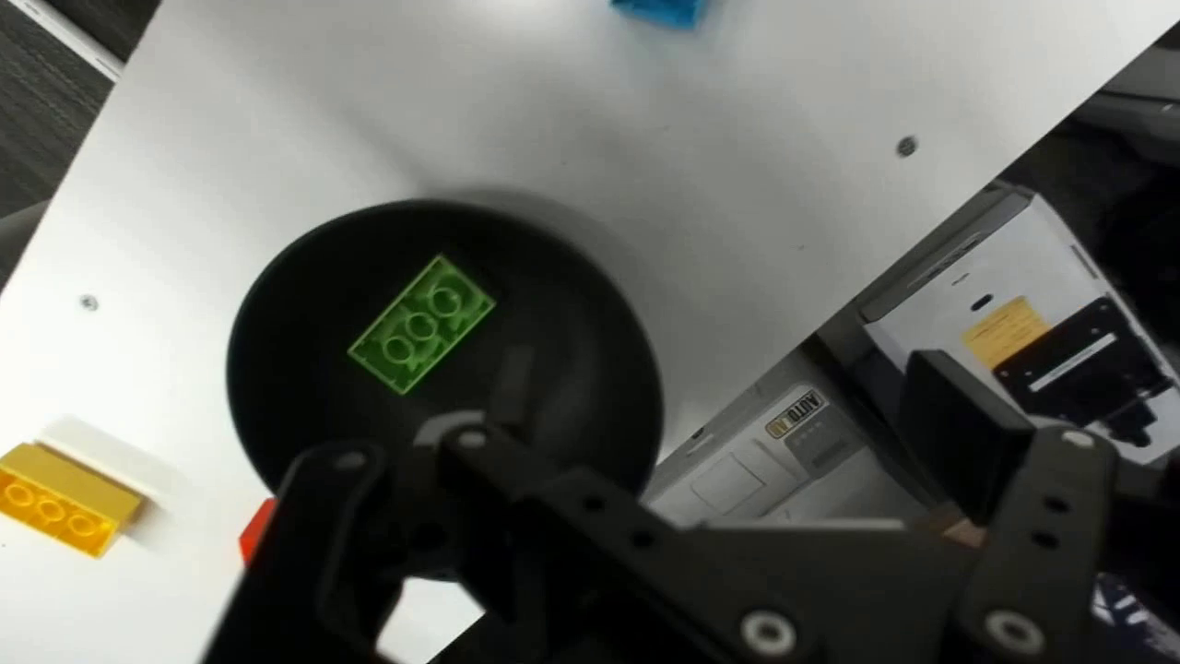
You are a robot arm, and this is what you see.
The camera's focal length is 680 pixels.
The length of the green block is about 5.9 centimetres.
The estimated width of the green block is 3.2 centimetres.
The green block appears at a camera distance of 29.3 centimetres.
